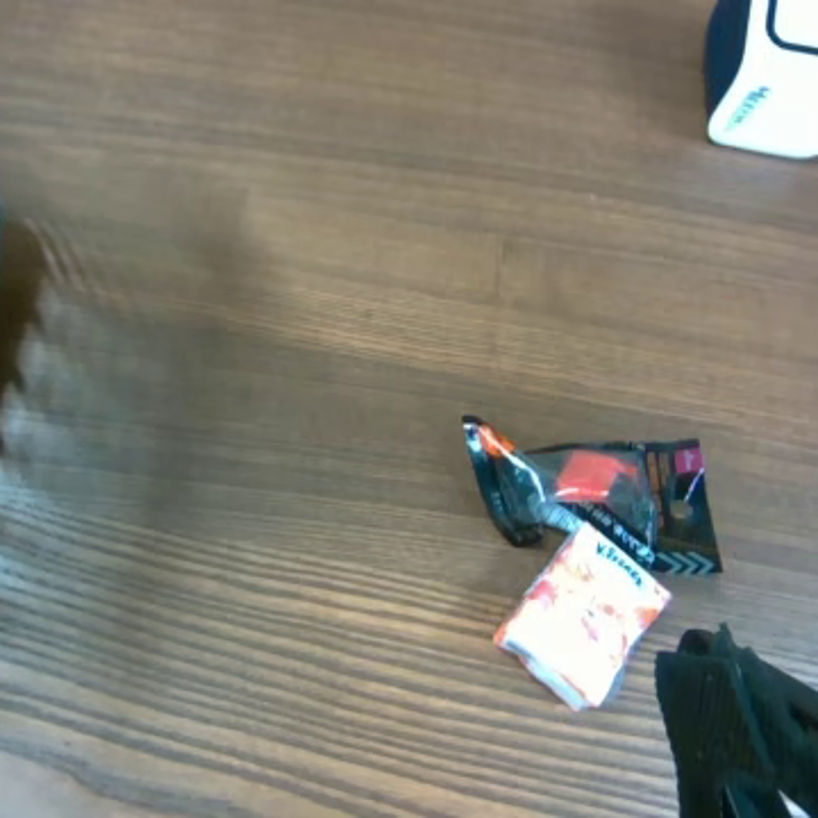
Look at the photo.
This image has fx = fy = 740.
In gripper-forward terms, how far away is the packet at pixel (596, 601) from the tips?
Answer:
Approximately 20.2 cm.
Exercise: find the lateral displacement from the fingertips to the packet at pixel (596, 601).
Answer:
Something like 13.9 cm to the right.
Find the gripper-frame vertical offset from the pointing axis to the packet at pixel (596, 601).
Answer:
It's 16.1 cm down in the gripper's frame.
